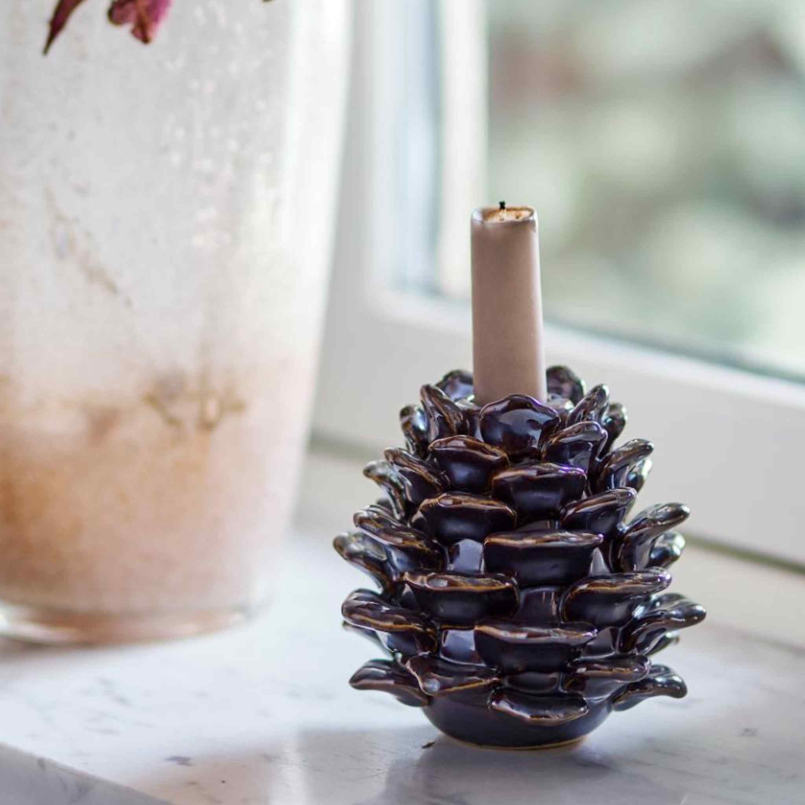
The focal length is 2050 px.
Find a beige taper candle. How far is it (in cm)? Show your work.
Position in the image: (507, 304)
Edge pixels: (502, 203), (509, 393)
Apparent size = sqrt((509 - 502)^2 + (393 - 203)^2) = 190 px
Actual size: about 5.8 cm
Distance = focal length * actual size / apparent size = 2050 * 5.8 / 190 = 62.6 cm
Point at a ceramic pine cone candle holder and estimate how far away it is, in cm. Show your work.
Position in the image: (517, 566)
Edge pixels: (466, 373), (540, 743)
Apparent size = sqrt((540 - 466)^2 + (743 - 373)^2) = 377 px
Actual size: about 11.4 cm
Distance = focal length * actual size / apparent size = 2050 * 11.4 / 377 = 62.0 cm
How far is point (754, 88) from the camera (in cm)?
82.7
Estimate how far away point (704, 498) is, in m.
0.804
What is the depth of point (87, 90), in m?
0.691
